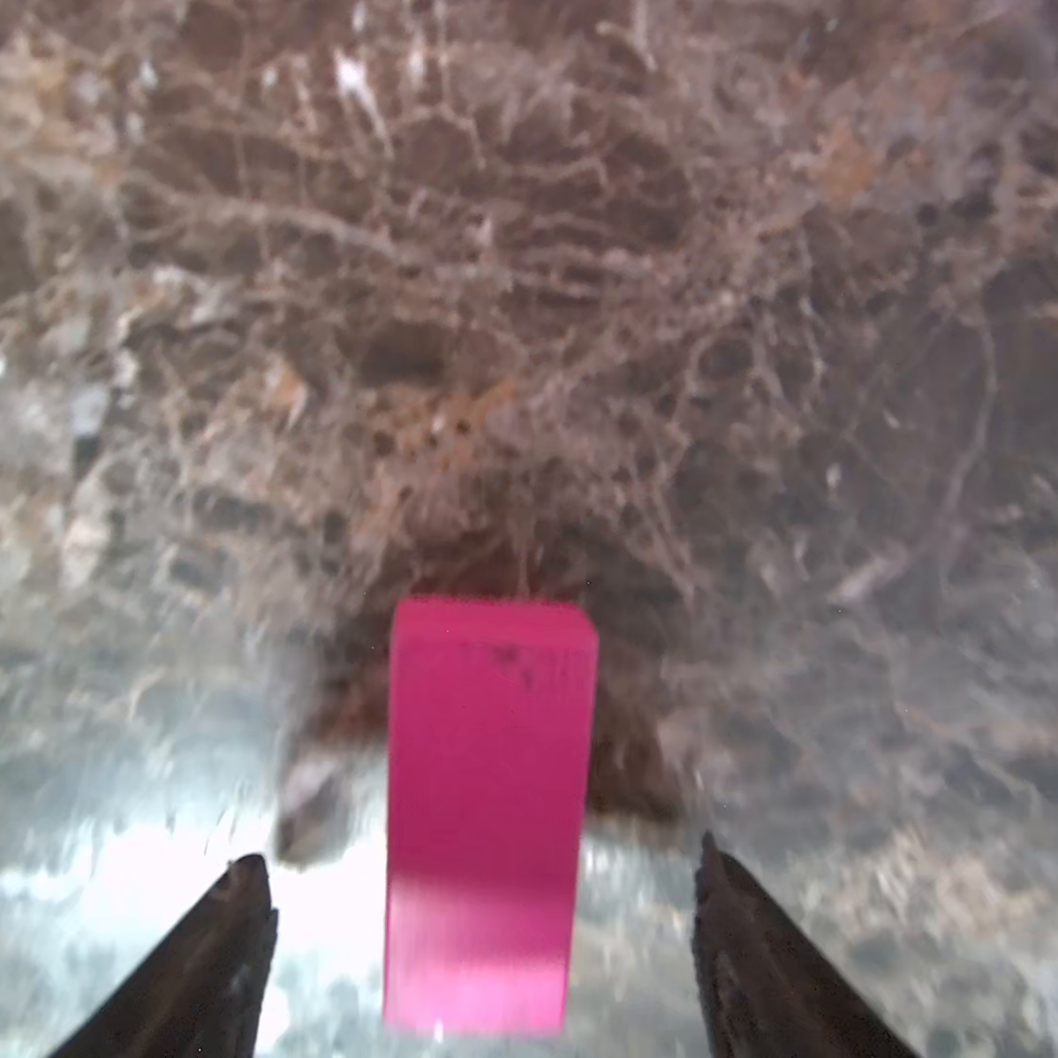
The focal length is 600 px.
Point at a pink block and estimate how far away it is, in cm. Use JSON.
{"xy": [495, 666], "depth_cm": 8.1}
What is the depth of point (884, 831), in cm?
10.4
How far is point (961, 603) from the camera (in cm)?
9.7
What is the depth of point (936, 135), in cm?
8.4
